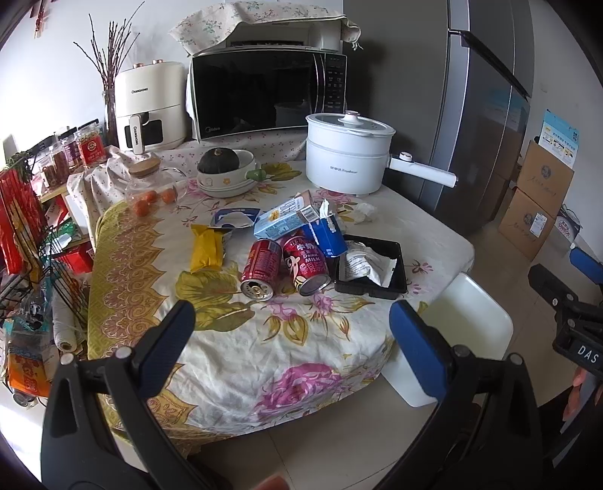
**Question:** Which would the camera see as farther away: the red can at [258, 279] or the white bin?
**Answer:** The white bin.

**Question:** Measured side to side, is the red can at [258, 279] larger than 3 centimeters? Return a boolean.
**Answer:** True

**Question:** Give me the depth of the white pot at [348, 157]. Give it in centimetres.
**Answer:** Approximately 50.0 centimeters.

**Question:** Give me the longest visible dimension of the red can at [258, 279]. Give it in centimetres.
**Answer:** Approximately 9.5 centimeters.

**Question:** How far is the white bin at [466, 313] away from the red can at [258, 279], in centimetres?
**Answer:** Approximately 50.8 centimeters.

